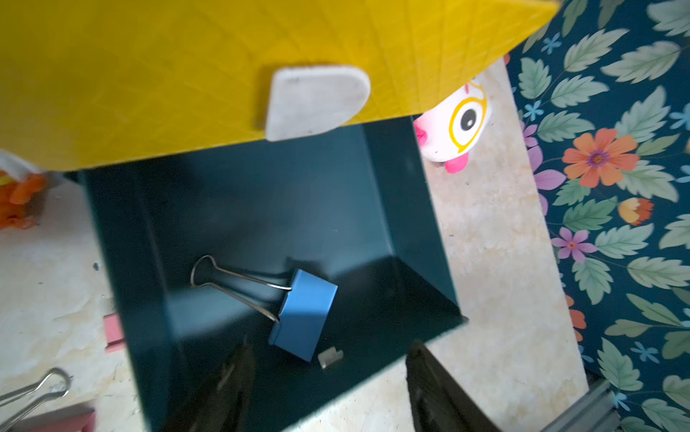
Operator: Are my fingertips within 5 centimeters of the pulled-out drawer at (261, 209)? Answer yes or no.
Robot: No.
